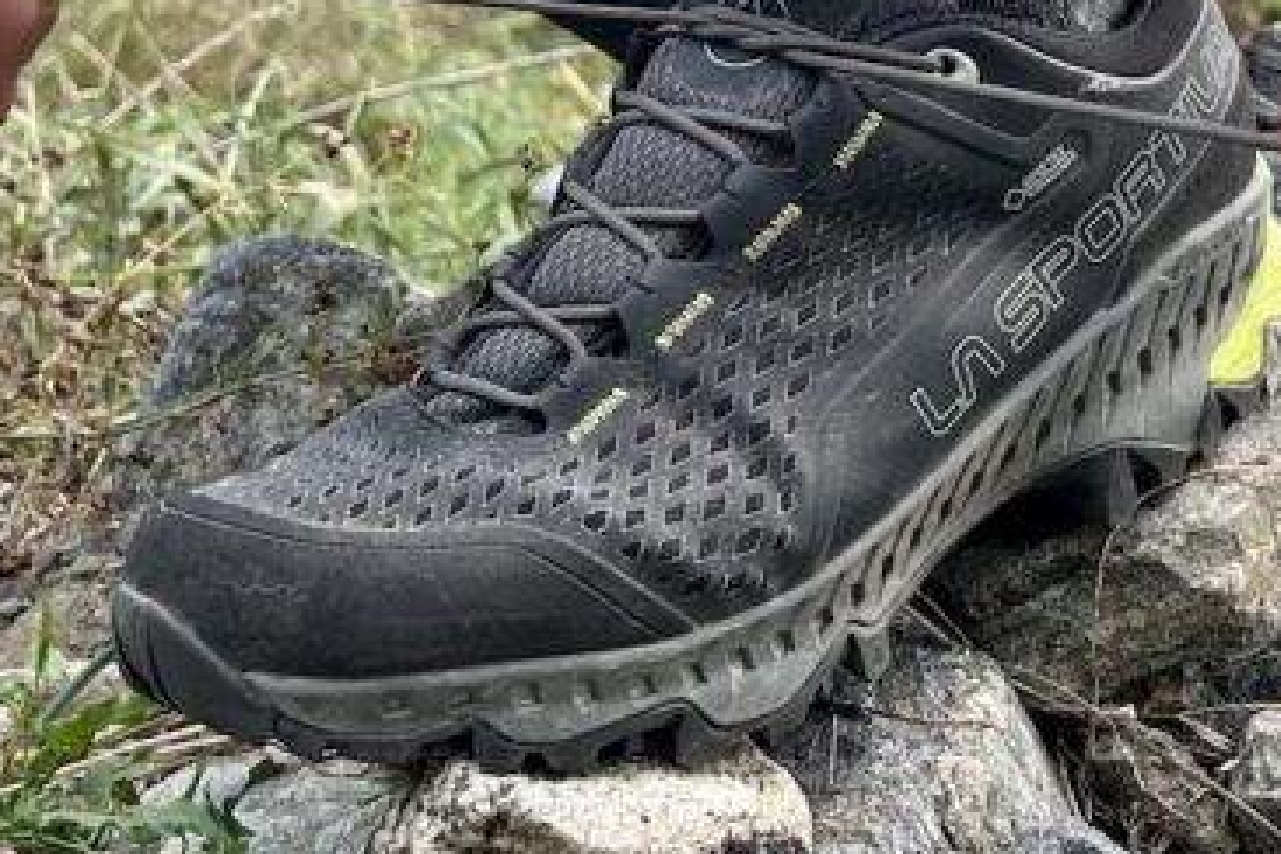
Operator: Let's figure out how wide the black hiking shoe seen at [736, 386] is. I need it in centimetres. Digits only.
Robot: 13.0
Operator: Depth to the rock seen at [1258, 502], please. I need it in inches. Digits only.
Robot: 46.5
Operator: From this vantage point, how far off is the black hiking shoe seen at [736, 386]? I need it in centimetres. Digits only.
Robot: 108.5
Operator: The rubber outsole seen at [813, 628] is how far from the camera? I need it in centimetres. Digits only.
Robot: 109.1
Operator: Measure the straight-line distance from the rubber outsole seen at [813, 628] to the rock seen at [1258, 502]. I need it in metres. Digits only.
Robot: 0.141
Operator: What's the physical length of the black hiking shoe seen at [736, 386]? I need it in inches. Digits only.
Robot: 11.0
